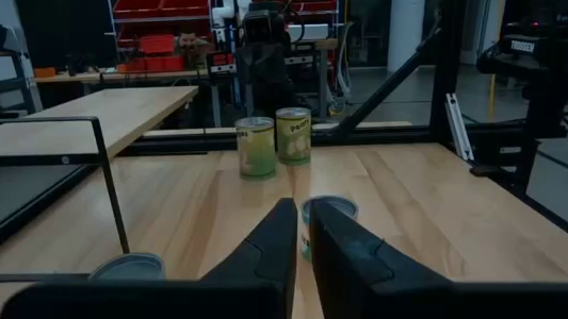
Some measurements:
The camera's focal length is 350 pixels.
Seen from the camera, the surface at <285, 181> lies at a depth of 60.4 centimeters.
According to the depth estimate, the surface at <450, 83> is 73.0 centimeters from the camera.
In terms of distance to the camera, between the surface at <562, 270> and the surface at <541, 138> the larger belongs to the surface at <541, 138>.
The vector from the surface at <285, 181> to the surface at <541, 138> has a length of 61.4 centimeters.
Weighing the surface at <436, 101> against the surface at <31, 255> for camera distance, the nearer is the surface at <31, 255>.
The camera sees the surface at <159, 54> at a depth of 291.3 centimeters.
